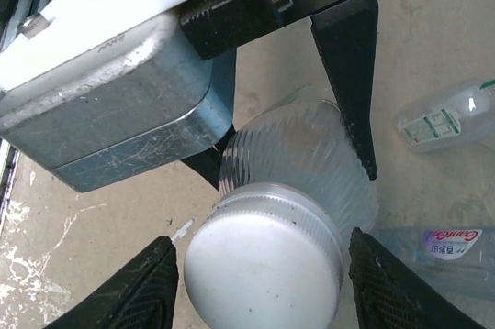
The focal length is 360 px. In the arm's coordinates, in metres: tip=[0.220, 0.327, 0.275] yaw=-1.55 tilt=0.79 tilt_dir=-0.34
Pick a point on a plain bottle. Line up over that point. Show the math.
Plain bottle: pixel (461, 114)
Going straight down, the gripper lands at: (263, 253)
Offset right in the picture ≈ 0.266 m
Offset up in the picture ≈ 0.108 m
Picture right, in the arm's axes = (cos(yaw), sin(yaw)) = (cos(-1.55), sin(-1.55)) = (0.021, -1.000)
Picture up, in the arm's axes = (-sin(yaw), cos(yaw)) = (1.000, 0.021)
Move = offset right * picture right + offset up * picture up = 0.266 * (0.021, -1.000) + 0.108 * (1.000, 0.021) = (0.114, -0.264) m
New position = tip + move = (0.220, 0.327) + (0.114, -0.264) = (0.334, 0.063) m
Length of the move = sqrt(0.114^2 + (-0.264)^2) = 0.288 m
Lined up to begin with (within 0.02 m)? 0.288 >= 0.02, so no
